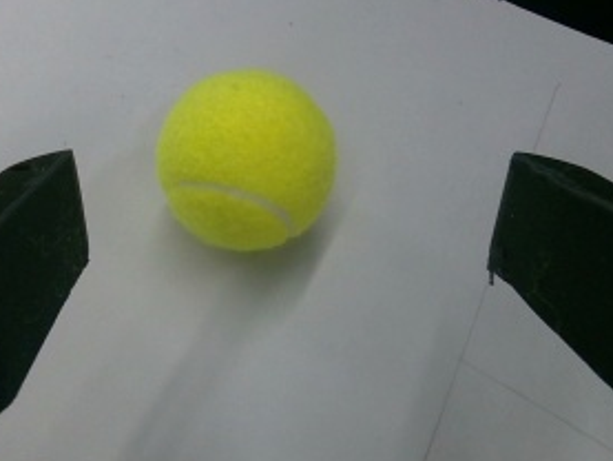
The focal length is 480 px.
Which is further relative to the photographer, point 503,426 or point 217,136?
point 503,426

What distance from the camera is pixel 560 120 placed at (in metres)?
0.278

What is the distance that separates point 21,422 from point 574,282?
0.161m

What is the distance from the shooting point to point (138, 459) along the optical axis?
15.1 centimetres

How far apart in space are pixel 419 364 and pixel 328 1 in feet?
0.732

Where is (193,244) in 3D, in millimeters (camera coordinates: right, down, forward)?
(-47, 6, 194)

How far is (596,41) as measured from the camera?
324 millimetres

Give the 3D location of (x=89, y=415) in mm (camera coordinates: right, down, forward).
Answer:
(-72, 62, 154)

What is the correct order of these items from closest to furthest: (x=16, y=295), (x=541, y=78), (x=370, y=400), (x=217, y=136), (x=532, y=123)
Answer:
(x=16, y=295)
(x=217, y=136)
(x=370, y=400)
(x=532, y=123)
(x=541, y=78)

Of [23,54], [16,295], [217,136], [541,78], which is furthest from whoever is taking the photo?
[541,78]

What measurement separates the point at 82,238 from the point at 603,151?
27.4 centimetres

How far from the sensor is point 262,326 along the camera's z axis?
7.21 inches

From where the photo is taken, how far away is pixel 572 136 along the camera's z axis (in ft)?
0.895

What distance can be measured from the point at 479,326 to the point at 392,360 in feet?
0.135

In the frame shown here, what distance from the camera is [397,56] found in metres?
0.281

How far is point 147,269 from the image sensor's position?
184mm

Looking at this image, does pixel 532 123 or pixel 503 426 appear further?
pixel 532 123

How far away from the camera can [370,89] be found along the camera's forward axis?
263mm

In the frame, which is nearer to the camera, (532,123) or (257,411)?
(257,411)

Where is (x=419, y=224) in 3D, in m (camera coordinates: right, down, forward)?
(0.050, -0.003, 0.223)

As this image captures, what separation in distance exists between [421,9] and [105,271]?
0.828 ft

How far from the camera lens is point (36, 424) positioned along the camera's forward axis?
149mm

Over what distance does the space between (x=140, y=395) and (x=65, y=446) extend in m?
0.027
